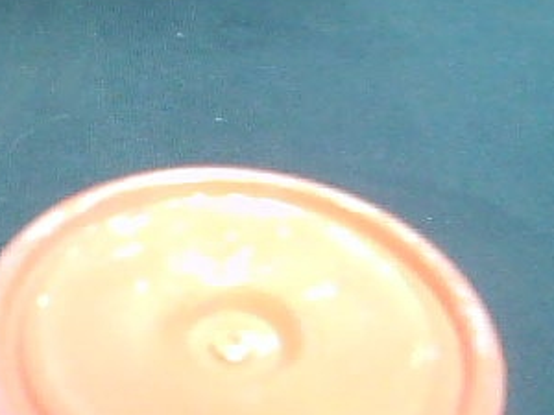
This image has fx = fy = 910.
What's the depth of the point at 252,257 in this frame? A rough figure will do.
Around 4 in.
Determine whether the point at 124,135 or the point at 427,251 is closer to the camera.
The point at 427,251.
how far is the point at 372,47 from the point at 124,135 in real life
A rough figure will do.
Around 9 in.
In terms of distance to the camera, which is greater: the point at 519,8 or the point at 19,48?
The point at 519,8.
